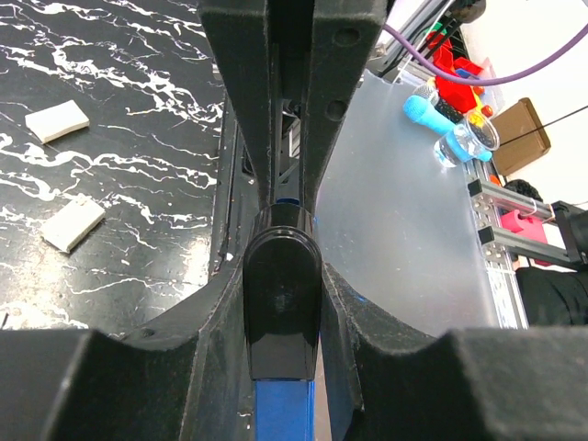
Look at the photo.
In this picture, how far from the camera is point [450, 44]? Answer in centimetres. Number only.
264.8

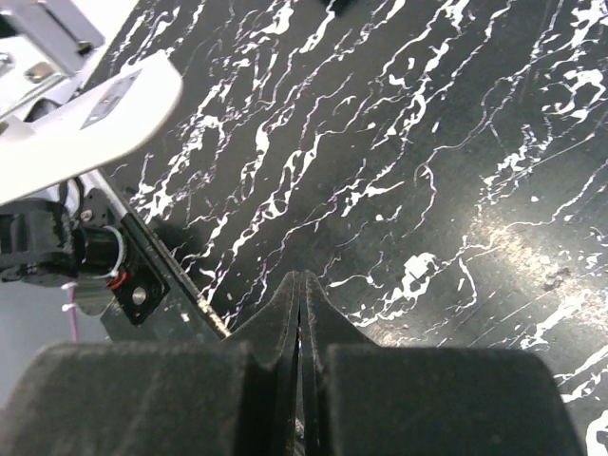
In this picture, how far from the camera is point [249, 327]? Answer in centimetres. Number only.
8.9

